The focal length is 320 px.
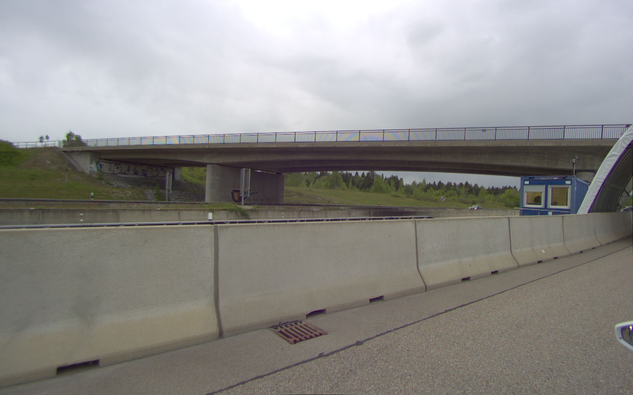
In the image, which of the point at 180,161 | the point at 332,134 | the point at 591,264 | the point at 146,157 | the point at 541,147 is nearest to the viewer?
the point at 591,264

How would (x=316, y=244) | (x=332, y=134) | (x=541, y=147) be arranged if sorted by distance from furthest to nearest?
(x=332, y=134) > (x=541, y=147) > (x=316, y=244)

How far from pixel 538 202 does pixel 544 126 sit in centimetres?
1079

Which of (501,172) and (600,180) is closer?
(600,180)

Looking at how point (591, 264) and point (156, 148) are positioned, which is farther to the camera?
point (156, 148)

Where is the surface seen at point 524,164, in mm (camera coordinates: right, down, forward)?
(18795, -3088, 29737)

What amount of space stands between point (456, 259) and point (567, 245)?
6.08m

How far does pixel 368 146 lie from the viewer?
33.2 m

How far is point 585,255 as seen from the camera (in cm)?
948

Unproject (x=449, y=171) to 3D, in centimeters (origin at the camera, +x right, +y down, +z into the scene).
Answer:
(1695, -348, 4210)

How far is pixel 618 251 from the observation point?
10.2 metres

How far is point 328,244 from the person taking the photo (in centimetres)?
450

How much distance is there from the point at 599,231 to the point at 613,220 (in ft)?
10.3

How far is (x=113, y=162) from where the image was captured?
54516 mm

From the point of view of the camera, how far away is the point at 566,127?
88.4 ft

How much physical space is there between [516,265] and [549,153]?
27382 mm

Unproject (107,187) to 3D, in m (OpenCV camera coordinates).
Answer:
(-29.38, -1.69, 45.08)

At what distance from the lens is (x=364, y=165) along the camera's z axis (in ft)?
149

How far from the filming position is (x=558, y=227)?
9639mm

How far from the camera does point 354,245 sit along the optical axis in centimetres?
478

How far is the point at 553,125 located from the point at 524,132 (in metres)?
6.26

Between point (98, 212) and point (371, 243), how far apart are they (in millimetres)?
18518

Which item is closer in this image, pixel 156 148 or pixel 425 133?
pixel 425 133
